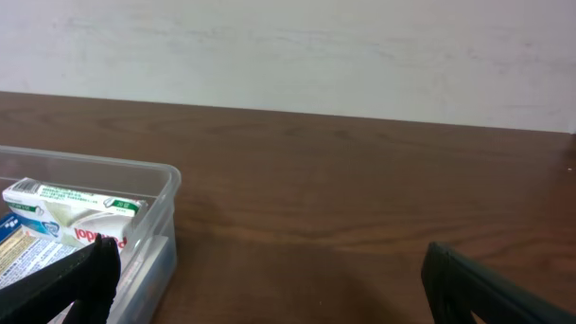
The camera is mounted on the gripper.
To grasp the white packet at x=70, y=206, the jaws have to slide left.
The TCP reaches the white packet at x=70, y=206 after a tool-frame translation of 15.9 cm to the left, 6.7 cm down and 12.8 cm forward.
